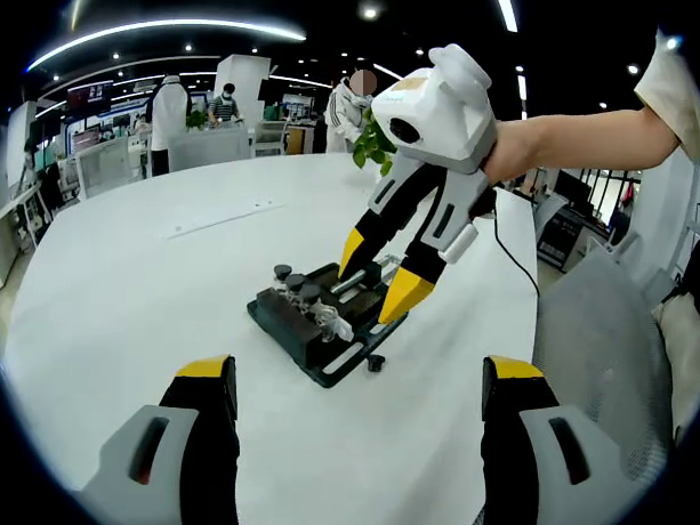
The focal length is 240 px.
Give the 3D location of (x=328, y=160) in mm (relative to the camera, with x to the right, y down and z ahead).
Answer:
(-112, -519, 1148)

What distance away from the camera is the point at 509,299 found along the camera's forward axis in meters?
0.35

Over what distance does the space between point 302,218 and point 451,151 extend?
40.7 cm

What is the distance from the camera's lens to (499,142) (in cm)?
14.0

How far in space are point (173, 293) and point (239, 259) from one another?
120 mm

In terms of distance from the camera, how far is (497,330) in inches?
11.19

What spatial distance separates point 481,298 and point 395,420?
253 mm

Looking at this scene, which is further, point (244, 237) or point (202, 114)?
point (202, 114)

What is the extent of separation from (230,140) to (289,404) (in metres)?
1.38

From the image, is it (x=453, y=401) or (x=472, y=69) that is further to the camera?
(x=453, y=401)

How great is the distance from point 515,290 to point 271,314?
16.51 inches

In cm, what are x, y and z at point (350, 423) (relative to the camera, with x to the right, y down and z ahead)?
(-0.1, 13.6, 17.0)

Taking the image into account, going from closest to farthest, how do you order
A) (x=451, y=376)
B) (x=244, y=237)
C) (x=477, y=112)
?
(x=477, y=112), (x=451, y=376), (x=244, y=237)

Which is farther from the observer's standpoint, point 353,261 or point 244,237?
point 244,237

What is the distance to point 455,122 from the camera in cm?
11.6

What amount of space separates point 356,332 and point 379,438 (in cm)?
11.8

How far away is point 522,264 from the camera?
1.566ft

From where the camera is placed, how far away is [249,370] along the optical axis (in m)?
0.20

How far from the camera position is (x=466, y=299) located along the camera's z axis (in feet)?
1.11

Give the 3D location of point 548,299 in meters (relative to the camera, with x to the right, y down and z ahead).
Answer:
(0.367, 0.072, 0.331)

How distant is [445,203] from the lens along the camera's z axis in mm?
159

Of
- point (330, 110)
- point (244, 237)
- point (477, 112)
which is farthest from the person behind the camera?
point (330, 110)

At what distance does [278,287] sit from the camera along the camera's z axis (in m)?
0.23
